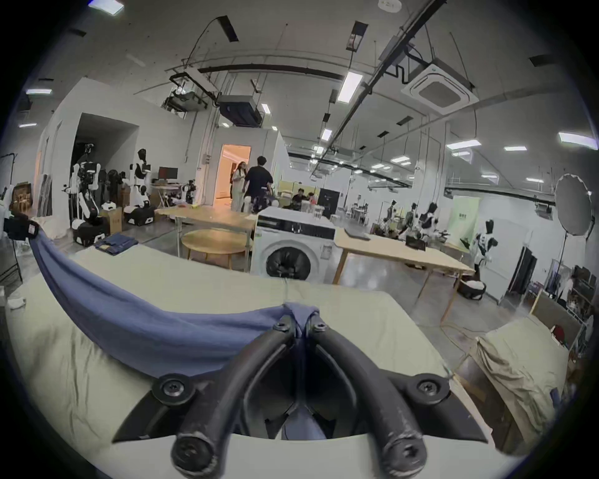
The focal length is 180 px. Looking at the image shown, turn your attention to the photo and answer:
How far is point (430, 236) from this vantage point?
332.7cm

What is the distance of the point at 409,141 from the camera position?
5.896 m

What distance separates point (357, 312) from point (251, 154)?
619.0cm

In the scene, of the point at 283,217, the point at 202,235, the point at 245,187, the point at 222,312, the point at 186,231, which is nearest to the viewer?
the point at 222,312

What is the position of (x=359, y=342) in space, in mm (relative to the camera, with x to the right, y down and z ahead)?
(223, 379, 559)

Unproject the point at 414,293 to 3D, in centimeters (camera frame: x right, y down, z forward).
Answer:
(178.9, 83.6, 231.4)

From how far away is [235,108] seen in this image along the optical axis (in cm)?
401.5

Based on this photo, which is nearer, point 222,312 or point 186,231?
point 222,312

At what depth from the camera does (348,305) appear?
0.798m

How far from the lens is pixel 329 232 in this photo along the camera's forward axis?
4.186 feet

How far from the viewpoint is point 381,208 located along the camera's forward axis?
674.9cm

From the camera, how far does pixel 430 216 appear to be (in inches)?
126.60

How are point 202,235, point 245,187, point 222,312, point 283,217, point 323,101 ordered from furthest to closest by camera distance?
point 323,101
point 245,187
point 202,235
point 283,217
point 222,312

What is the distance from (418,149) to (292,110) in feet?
19.483

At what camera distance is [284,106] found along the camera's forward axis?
6.587 m

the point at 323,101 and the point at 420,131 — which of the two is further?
the point at 323,101

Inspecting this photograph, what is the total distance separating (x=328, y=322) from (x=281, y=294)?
262 mm

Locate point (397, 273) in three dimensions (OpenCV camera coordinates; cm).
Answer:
(188.6, 65.5, 304.8)

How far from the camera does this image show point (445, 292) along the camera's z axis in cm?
244.0

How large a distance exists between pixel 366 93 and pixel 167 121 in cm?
554.5

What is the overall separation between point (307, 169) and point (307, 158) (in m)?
0.525

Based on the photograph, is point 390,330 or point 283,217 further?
point 283,217

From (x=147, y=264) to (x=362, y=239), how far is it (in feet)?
5.436
